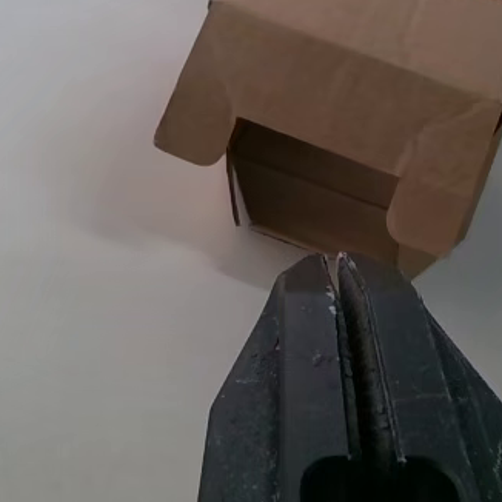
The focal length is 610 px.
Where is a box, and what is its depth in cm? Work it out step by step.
Pixel: (353, 87)
Edges: (195, 43), (494, 152)
Size in pixels = sqrt((494 - 195)^2 + (152 - 43)^2) = 318 px
True size: about 9.7 cm
Distance = focal length * true size / size in pixels = 610 * 9.7 / 318 = 18.6 cm
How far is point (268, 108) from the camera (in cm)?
18.6
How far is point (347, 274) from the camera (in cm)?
8.1
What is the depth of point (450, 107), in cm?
17.9
